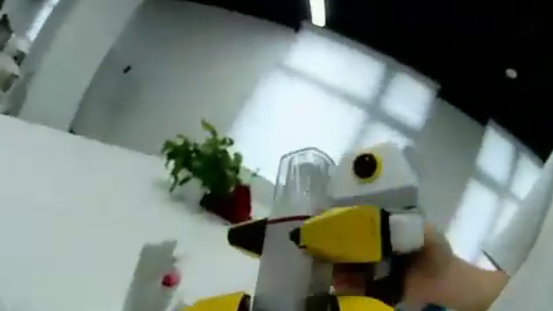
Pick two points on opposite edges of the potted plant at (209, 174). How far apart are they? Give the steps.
Actual span ≈ 31.7 cm
Edge pixels: (171, 183), (240, 167)
Span in pixels = √((240 - 171)² + (183 - 167)²) = 71 px
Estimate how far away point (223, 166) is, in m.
1.115
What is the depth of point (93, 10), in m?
1.856
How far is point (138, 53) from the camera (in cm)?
294.5
